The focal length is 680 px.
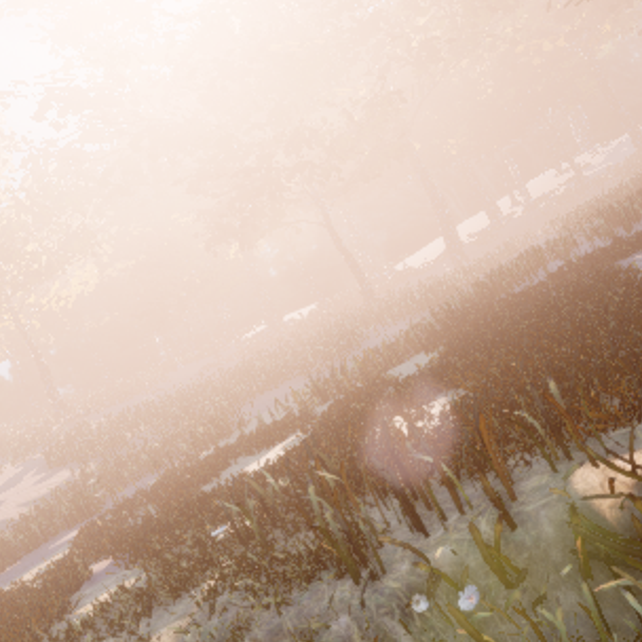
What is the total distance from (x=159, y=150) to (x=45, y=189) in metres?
8.89

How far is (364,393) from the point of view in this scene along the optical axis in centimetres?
1947

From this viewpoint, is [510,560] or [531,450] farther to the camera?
[531,450]

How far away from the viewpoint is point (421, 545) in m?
7.38

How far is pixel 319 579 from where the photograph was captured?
795cm

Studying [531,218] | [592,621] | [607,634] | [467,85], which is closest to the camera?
[607,634]

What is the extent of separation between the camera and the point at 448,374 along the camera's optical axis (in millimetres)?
15551

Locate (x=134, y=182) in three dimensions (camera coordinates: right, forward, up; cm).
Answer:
(-1454, 5325, 1078)

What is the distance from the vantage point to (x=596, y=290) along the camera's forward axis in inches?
589

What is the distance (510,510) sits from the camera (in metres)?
7.05

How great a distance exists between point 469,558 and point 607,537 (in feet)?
4.90

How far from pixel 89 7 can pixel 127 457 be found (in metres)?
40.0

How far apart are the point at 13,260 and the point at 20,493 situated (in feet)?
56.3

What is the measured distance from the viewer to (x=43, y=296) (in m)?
62.0

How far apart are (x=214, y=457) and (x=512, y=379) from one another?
13.9 metres

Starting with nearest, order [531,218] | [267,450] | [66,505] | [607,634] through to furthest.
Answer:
[607,634] < [267,450] < [66,505] < [531,218]

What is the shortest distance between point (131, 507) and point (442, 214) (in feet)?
128

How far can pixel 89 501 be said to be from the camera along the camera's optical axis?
3119 centimetres

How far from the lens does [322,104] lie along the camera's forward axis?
162ft

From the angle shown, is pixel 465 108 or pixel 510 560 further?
pixel 465 108

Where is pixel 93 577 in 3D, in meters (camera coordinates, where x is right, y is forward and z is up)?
(-5.43, 16.36, -6.17)

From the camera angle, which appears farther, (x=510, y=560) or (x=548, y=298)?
(x=548, y=298)

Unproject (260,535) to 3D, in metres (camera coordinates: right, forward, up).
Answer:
(-0.84, 9.59, -3.04)
